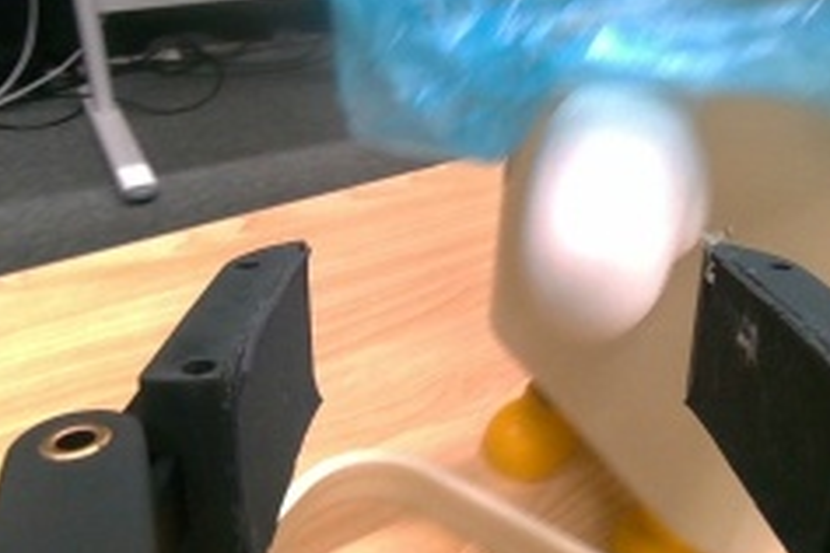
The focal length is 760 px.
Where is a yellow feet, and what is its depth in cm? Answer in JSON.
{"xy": [527, 435], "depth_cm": 32.5}
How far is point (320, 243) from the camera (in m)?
0.44
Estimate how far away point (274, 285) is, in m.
0.09
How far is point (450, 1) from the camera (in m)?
0.15
